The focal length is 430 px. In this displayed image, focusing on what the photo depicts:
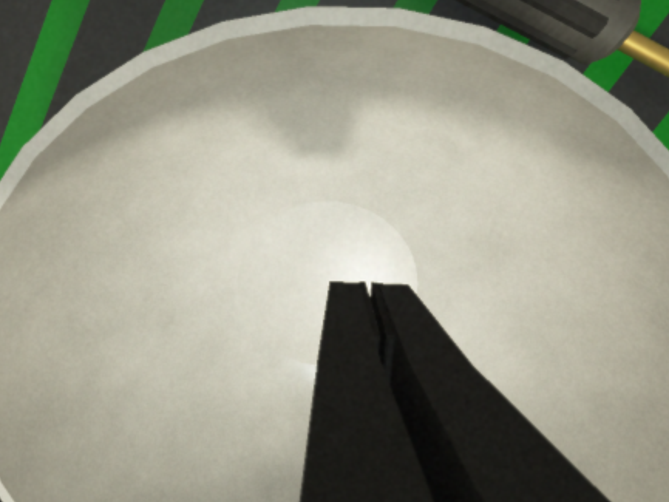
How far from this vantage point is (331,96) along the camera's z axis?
121mm

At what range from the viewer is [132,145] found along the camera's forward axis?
0.109 m

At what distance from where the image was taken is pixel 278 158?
14.8 centimetres

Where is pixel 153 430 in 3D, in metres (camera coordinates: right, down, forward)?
(-0.067, 0.066, 0.159)

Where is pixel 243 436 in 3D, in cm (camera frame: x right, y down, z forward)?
(-3.8, 7.5, 17.9)

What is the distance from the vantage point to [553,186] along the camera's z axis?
124mm

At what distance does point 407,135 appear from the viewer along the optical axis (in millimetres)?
136

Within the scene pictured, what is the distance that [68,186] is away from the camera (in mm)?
103

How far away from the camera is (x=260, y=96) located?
0.380 ft

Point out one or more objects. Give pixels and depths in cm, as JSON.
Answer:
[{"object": "bowl", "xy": [234, 243], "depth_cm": 16.8}]

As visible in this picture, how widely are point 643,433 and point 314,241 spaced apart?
0.377 ft

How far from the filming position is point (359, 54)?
0.097m
